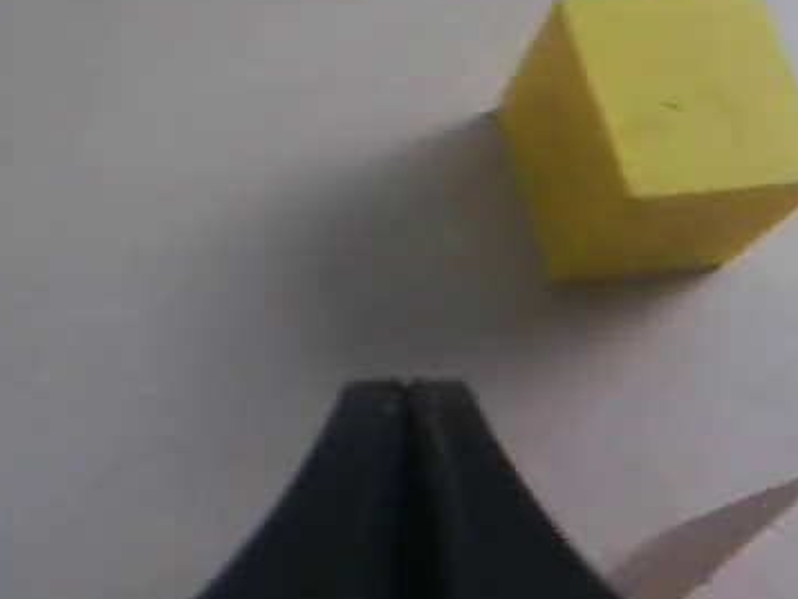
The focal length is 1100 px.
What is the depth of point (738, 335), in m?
0.325
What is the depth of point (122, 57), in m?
0.319
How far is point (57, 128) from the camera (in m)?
0.304
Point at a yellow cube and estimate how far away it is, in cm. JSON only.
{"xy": [664, 140], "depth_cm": 27.6}
